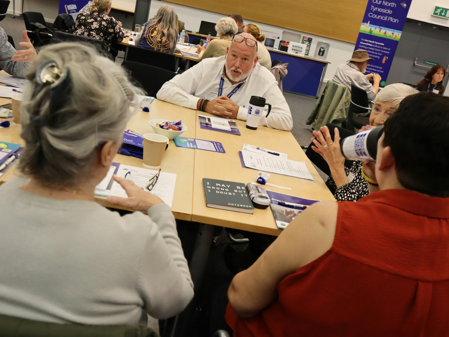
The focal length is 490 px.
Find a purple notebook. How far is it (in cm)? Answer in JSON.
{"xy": [286, 210], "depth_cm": 155.2}
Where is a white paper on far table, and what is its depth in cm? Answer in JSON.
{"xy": [275, 165], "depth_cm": 188.6}
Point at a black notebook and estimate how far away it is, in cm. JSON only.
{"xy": [227, 195], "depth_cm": 152.6}
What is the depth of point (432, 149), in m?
1.063
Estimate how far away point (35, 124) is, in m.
0.965
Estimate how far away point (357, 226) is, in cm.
107.1
